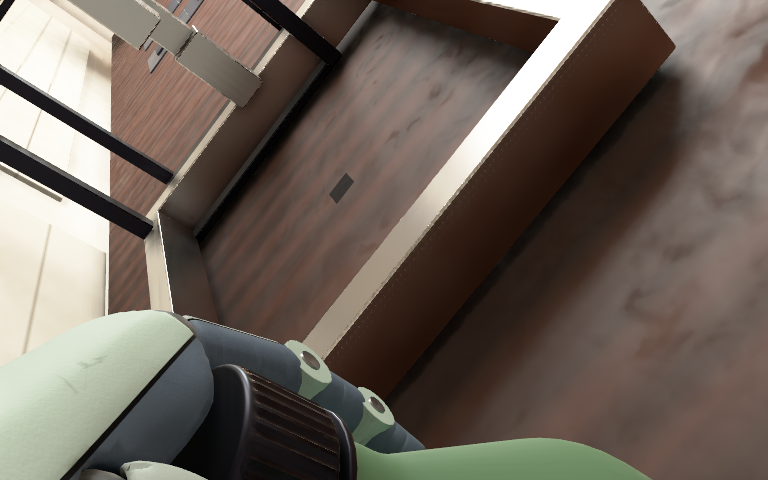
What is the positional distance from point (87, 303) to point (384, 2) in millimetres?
600

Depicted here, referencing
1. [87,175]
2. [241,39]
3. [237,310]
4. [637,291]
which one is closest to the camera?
[637,291]

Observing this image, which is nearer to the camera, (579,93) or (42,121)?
(579,93)

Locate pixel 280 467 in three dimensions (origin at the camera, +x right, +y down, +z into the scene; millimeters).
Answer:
(-15, 33, 98)

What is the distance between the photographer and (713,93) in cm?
36.3

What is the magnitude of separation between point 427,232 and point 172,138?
0.970 meters

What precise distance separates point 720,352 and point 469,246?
146mm

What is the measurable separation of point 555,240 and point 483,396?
0.099 metres

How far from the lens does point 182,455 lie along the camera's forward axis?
0.348 feet

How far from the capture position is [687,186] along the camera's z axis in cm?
34.5

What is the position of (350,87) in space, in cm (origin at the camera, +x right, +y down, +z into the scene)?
(-3.6, -16.5, 73.9)

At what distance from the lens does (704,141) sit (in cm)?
35.2

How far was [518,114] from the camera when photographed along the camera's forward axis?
0.369 metres

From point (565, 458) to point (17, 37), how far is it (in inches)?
108.94

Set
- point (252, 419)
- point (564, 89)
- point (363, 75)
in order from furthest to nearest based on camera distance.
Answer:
point (363, 75) > point (564, 89) > point (252, 419)

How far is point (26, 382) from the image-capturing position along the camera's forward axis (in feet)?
0.268

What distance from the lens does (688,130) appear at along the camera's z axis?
1.191ft

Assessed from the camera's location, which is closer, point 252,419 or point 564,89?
point 252,419

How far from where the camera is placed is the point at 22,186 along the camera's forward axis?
1.435 meters

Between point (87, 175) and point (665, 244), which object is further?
point (87, 175)

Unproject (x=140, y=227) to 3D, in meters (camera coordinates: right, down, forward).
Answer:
(-0.279, -0.014, 0.783)

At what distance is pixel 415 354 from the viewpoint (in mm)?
411

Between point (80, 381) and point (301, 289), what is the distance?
507 millimetres
